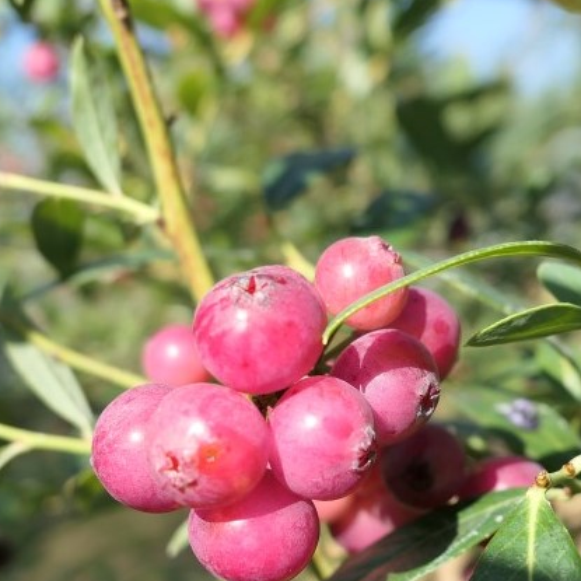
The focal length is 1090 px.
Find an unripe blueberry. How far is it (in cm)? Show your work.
Position in the image: (259, 329)
Opposite edges: (202, 361), (317, 297)
Span in the image = sqrt((317 - 202)^2 + (361 - 297)^2) = 132 px
Physical span ≈ 1.2 cm
Distance from the camera = focal length * physical span / span in the image = 1090 * 1.2 / 132 = 9.9 cm
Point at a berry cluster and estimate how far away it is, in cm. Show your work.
Position in the image: (297, 417)
Opposite edges: (100, 476), (452, 363)
Span in the image = sqrt((452 - 100)^2 + (476 - 363)^2) = 370 px
Physical span ≈ 3.5 cm
Distance from the camera = focal length * physical span / span in the image = 1090 * 3.5 / 370 = 10.3 cm
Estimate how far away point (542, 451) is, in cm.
12.5
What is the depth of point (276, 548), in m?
0.10
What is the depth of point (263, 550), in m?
0.10
